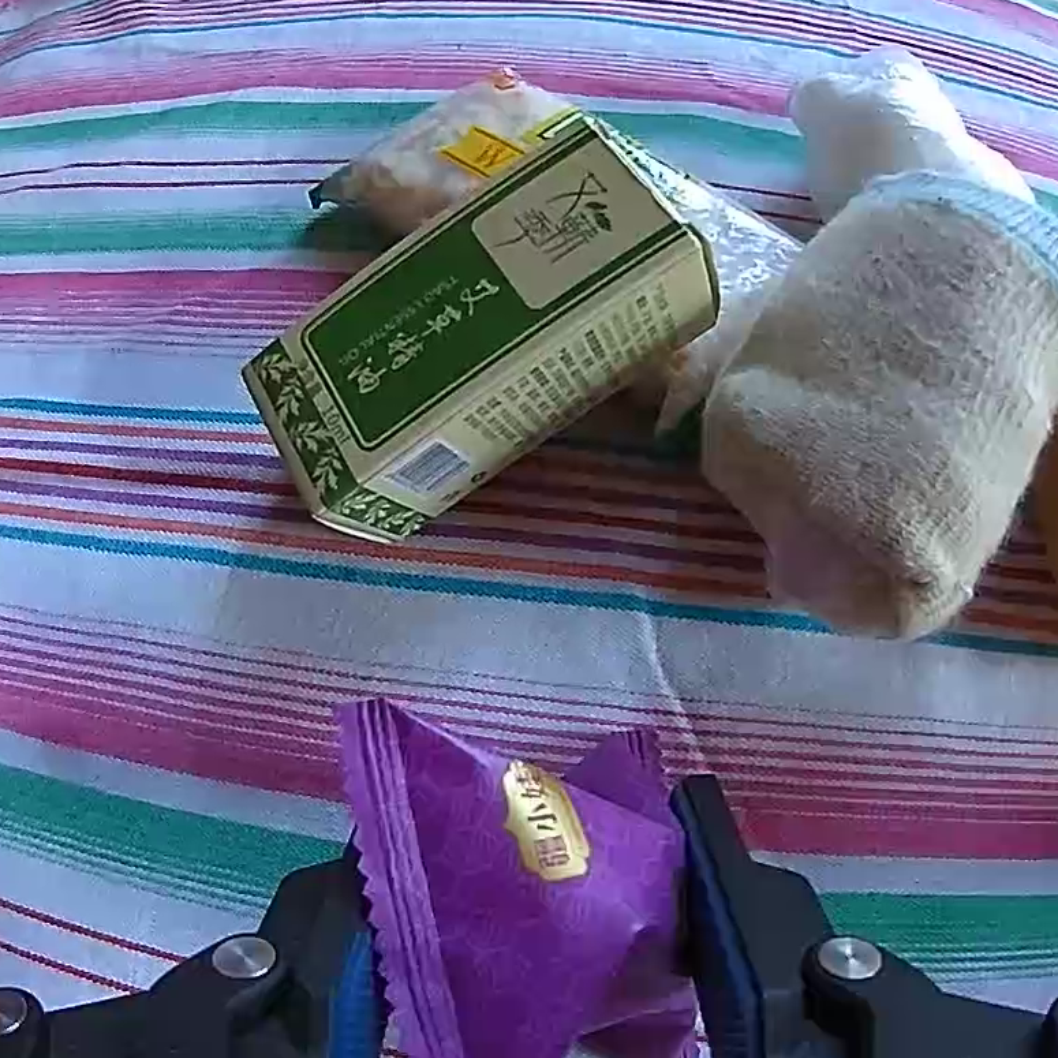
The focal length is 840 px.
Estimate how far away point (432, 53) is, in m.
0.207
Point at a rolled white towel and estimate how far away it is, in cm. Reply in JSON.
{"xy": [904, 385], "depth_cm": 11.2}
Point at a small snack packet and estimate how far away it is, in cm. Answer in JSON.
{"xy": [438, 148], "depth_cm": 16.5}
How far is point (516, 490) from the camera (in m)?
0.155
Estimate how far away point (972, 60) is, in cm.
21.2
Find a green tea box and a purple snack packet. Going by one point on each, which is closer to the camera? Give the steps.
Green tea box: pixel (479, 344), depth ≈ 12.1 cm
Purple snack packet: pixel (520, 907), depth ≈ 9.0 cm
Comparison: 9.0 < 12.1
Answer: purple snack packet
